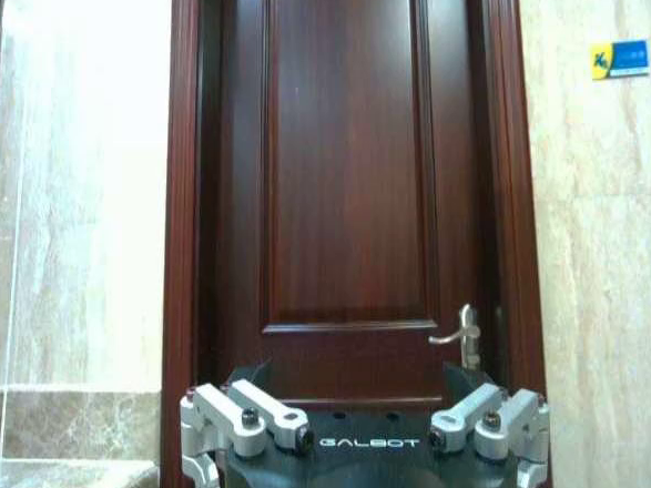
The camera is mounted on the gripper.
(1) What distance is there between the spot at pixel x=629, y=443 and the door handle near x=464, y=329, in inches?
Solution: Approximately 13.7 inches
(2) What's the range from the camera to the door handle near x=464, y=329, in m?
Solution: Approximately 0.814 meters
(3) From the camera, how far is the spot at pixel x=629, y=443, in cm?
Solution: Approximately 68.5 centimeters
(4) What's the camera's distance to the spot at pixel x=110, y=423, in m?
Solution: Approximately 0.792 meters
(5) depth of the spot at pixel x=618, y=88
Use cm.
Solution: Approximately 76.8 centimeters
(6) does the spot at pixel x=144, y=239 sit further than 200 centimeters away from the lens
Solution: No
